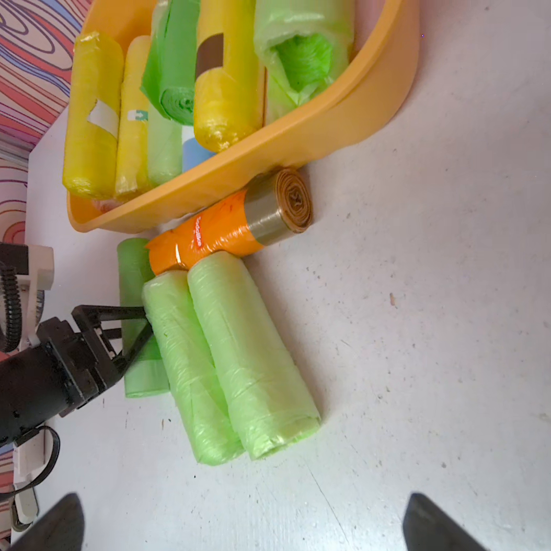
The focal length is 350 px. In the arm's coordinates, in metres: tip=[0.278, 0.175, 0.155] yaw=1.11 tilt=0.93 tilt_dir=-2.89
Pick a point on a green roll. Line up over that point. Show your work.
Green roll: pixel (272, 406)
Going straight down, the gripper lands at: (413, 446)
Error right in the image ≈ -0.068 m
Error up in the image ≈ 0.020 m
Image right, in the arm's axes = (cos(yaw), sin(yaw)) = (cos(1.11), sin(1.11)) = (0.445, 0.896)
Image up, in the arm's axes = (-sin(yaw), cos(yaw)) = (-0.896, 0.445)
Move = error right × image right + error up × image up = -0.068 × (0.445, 0.896) + 0.020 × (-0.896, 0.445) = (-0.048, -0.052) m
Goal = tip + move = (0.278, 0.175) + (-0.048, -0.052) = (0.230, 0.123) m
Length of the move = √((-0.048)² + (-0.052)²) = 0.071 m
Already lined up (within 0.02 m)? 0.071 ≥ 0.02, so no
